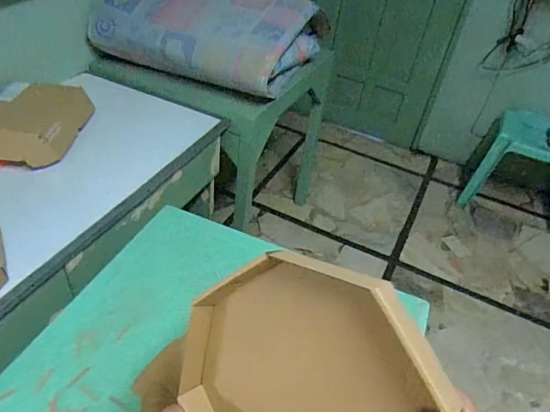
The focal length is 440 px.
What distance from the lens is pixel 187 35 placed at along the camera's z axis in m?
1.247

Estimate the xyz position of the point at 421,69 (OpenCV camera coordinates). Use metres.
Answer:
(0.800, -0.749, 2.456)

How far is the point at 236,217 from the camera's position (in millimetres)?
1456

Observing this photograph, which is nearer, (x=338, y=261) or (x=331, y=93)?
(x=338, y=261)

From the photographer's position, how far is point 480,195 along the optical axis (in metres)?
2.269

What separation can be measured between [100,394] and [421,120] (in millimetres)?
2316

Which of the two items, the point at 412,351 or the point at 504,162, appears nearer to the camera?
the point at 412,351

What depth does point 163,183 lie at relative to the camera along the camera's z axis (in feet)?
3.550

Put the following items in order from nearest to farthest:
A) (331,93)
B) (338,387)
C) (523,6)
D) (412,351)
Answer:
(412,351)
(338,387)
(523,6)
(331,93)

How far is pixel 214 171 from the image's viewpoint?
1.320m

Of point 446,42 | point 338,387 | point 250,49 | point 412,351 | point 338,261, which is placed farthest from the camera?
point 446,42

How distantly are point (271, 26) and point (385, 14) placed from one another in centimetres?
142.0

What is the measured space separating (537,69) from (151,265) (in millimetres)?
2137

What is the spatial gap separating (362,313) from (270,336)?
0.110 meters

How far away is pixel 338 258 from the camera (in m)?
1.873

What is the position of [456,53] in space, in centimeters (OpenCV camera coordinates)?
(93.6, -79.4, 234.0)

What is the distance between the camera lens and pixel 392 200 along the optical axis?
7.389 feet

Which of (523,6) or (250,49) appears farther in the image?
(523,6)

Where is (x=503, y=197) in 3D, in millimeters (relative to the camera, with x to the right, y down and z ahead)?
(1122, -43, 2223)

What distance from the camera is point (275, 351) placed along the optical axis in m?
0.443

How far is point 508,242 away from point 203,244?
1.784 m

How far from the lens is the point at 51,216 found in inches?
38.73

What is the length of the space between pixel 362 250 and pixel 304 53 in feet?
2.861
